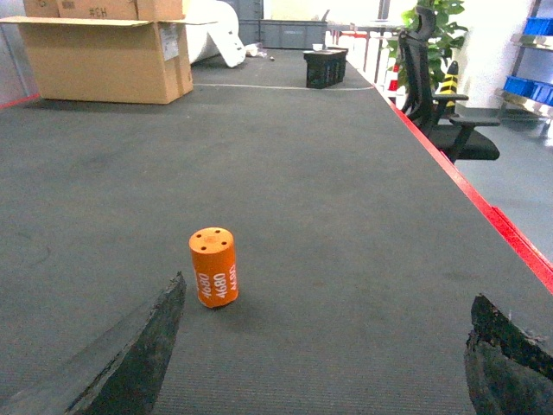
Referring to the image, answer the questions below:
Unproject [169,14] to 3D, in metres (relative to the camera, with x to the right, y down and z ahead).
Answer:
(-0.362, -0.646, 1.105)

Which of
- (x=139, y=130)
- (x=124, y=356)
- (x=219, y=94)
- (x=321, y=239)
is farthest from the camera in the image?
(x=219, y=94)

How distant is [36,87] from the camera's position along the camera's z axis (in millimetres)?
1282

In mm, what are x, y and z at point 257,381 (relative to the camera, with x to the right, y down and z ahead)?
(-22, 150, 312)

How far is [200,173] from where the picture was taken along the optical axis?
69.8cm

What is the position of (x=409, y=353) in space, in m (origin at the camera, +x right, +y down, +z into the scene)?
(0.124, 0.135, 0.339)

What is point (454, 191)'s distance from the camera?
654 millimetres

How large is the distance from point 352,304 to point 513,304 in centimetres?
18.8

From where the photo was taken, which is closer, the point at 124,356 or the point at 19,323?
the point at 124,356

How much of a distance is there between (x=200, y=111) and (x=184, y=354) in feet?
2.96

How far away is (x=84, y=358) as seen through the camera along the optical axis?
0.232 feet

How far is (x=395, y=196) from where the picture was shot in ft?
2.07

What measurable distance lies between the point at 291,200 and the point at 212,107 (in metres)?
0.67

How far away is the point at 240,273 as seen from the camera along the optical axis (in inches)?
17.01

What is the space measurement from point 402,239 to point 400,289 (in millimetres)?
110

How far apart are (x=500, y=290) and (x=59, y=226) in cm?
61.1

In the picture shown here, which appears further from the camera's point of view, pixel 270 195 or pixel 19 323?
pixel 270 195

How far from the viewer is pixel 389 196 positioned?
629 mm

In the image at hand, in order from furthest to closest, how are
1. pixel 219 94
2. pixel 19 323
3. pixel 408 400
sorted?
pixel 219 94 → pixel 19 323 → pixel 408 400

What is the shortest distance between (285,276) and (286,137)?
55.2 cm

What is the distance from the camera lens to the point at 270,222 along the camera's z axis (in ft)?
1.76

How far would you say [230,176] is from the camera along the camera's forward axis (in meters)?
0.68

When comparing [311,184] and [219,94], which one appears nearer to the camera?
[311,184]
